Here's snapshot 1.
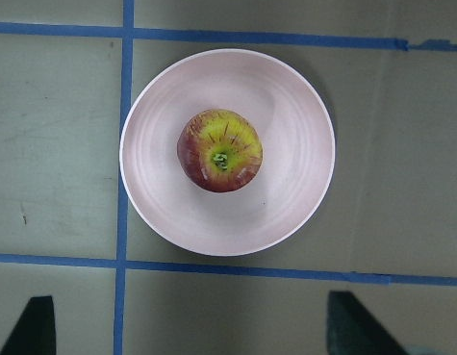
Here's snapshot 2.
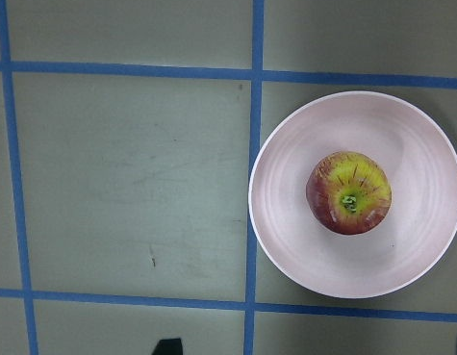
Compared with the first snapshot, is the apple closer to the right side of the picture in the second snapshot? Yes
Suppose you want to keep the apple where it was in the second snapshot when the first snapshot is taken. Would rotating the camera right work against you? Yes
